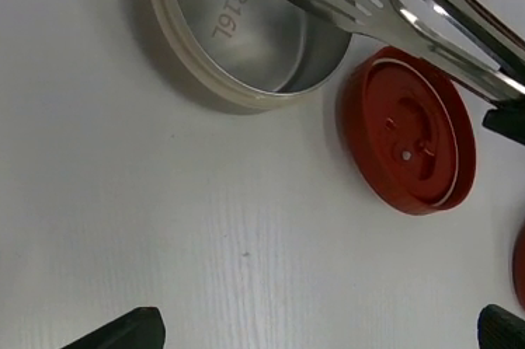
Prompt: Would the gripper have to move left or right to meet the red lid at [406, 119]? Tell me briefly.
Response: To center on the red lid at [406, 119], the arm must translate right.

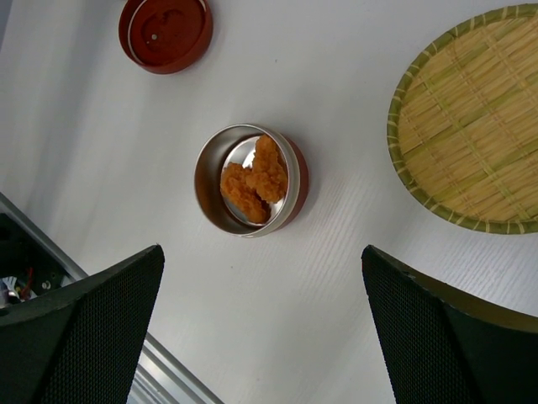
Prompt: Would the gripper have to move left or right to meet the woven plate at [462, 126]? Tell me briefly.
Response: To center on the woven plate at [462, 126], the arm must translate right.

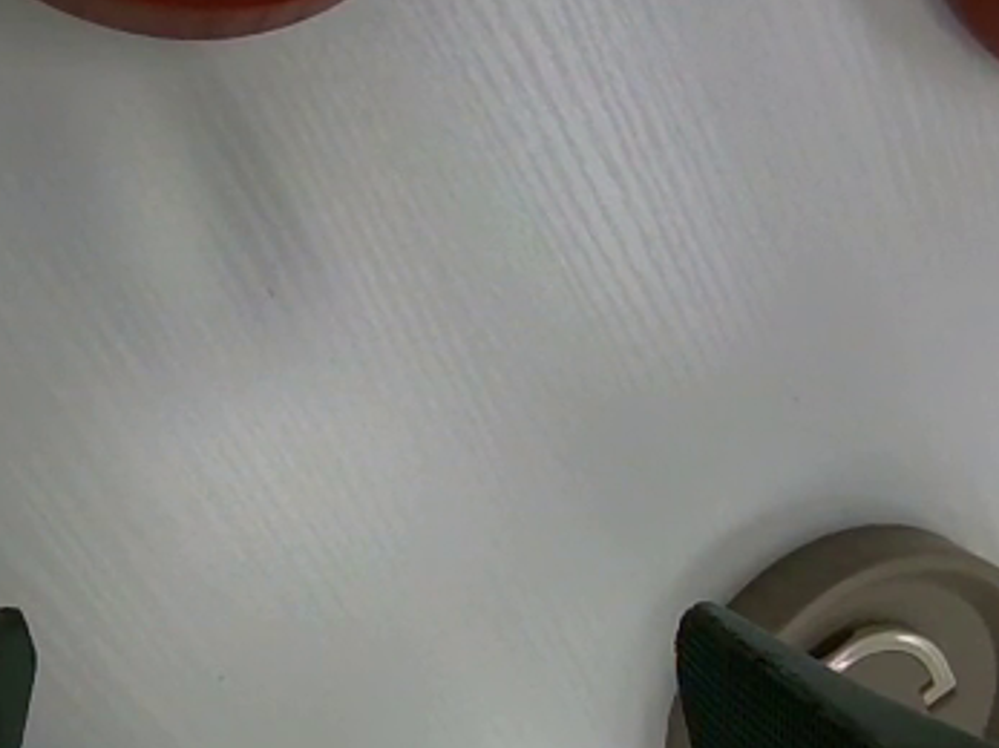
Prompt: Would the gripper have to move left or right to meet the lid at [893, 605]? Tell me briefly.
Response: To center on the lid at [893, 605], the arm must translate right.

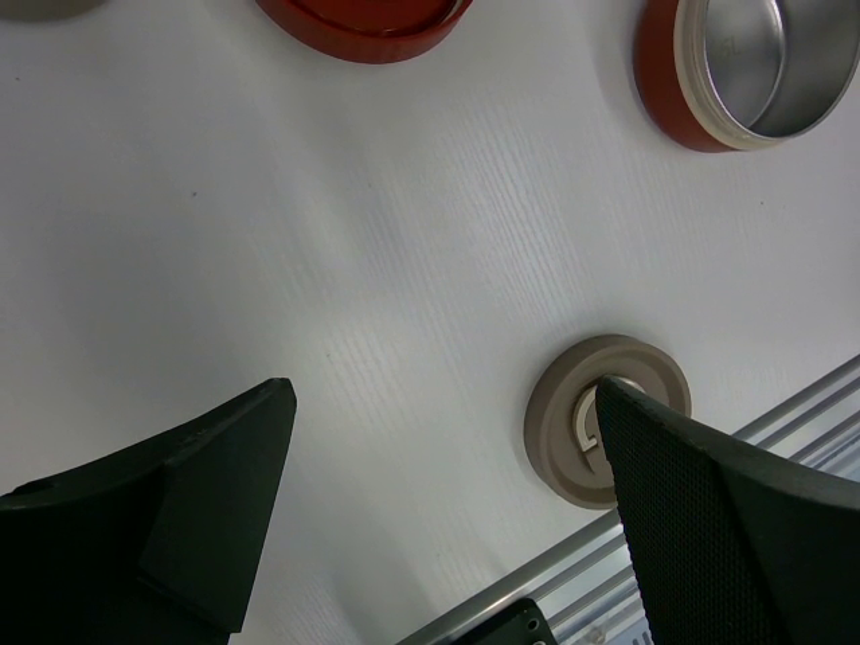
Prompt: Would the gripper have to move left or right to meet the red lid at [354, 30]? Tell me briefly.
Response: To center on the red lid at [354, 30], the arm must translate left.

